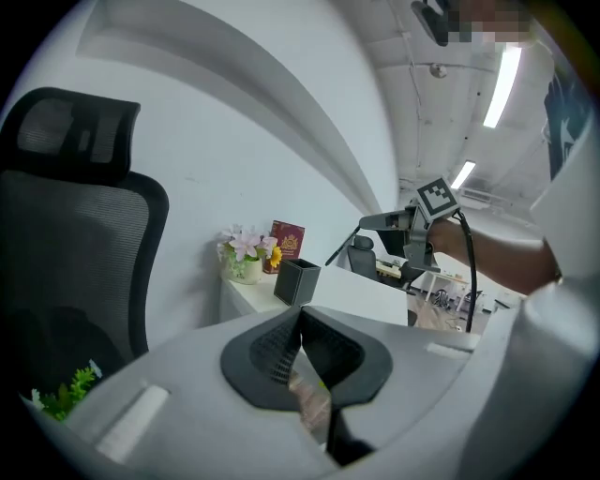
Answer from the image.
Question: Is it point (300, 202) or point (216, 192) that's closer to the camera? Format: JSON
Answer: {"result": "point (216, 192)"}

Question: Compute the depth of point (252, 147) in camera coordinates. [cm] Format: JSON
Answer: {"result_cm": 46.1}

Question: The holder located at (297, 280) — depth? [cm] Format: JSON
Answer: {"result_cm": 35.5}

